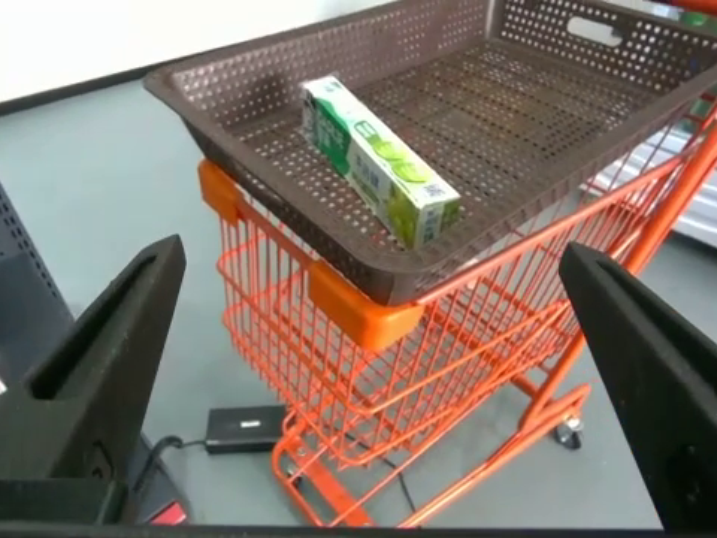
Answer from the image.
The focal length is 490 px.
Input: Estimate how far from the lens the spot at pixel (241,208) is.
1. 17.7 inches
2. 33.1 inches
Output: 1.
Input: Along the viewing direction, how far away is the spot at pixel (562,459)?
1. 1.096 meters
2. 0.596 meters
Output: 1.
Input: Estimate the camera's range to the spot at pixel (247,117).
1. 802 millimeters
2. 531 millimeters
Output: 2.
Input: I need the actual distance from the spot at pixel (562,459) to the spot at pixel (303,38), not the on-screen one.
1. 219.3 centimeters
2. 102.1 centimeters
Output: 2.
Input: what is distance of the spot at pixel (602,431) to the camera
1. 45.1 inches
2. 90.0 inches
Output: 1.
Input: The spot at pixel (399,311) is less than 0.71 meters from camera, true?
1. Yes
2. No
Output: 1.
